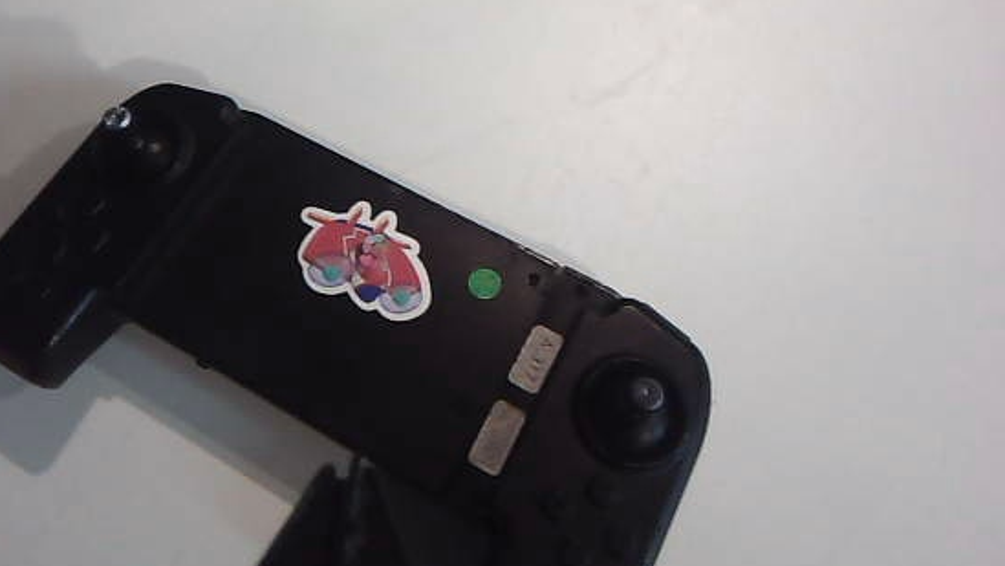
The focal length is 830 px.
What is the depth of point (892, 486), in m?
0.251
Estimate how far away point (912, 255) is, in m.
0.275
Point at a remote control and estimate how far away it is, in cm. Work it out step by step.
Location: (348, 314)
Endpoints: (31, 202), (671, 522)
Size in pixels = √((671 - 31)² + (522 - 202)²) = 716 px
Real size ≈ 21.0 cm
Distance = focal length · real size / size in pixels = 830 · 21.0 / 716 = 24.3 cm
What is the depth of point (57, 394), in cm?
28.3
